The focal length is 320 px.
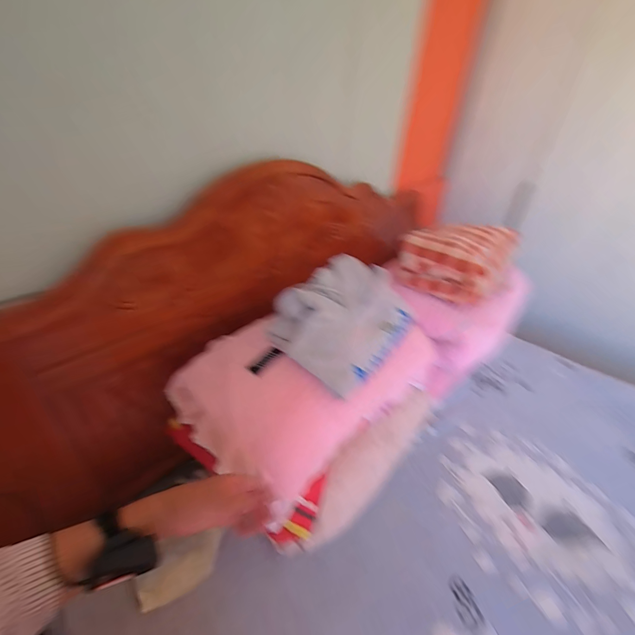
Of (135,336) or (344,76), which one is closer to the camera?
(135,336)

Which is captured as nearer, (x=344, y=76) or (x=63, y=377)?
(x=63, y=377)

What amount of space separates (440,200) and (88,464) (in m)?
2.084

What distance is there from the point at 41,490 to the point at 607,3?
2431 mm

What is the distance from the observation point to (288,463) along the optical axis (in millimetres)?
643

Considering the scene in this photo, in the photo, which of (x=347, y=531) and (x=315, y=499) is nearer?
(x=315, y=499)

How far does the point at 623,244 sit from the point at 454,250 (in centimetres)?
121.5

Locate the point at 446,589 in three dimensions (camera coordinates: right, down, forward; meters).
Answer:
(0.297, 0.626, 0.733)

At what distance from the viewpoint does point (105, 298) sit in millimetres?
678

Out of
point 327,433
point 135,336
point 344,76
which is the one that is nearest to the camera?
point 327,433

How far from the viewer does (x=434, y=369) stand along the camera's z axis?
39.41 inches

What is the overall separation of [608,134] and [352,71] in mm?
1320

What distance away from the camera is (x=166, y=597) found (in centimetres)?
66.5

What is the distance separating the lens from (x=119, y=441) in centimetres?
80.1

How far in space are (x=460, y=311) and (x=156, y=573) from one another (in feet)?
3.364

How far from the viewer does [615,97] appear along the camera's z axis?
1340 mm

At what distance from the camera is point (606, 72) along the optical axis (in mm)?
1302

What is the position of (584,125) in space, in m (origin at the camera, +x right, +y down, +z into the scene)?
(1.192, -0.857, 1.422)

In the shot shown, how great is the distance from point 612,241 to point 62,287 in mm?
2230

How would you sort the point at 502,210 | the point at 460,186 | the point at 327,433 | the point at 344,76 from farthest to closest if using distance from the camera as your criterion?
the point at 460,186, the point at 502,210, the point at 344,76, the point at 327,433

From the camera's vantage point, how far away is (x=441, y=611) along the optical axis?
70.2cm

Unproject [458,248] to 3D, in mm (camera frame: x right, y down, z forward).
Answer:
(448, -221, 1015)

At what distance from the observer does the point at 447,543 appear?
80.3cm
